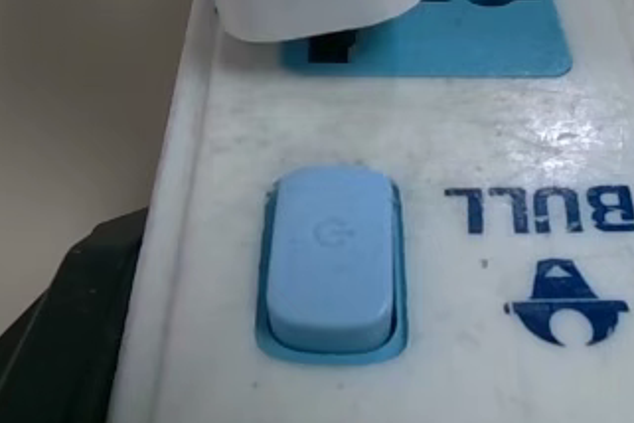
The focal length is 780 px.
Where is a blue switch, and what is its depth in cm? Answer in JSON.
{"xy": [332, 301], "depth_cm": 6.5}
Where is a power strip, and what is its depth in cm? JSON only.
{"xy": [579, 406], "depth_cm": 6.2}
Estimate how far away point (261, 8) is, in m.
0.078
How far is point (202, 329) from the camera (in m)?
0.066
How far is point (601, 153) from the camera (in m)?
0.078
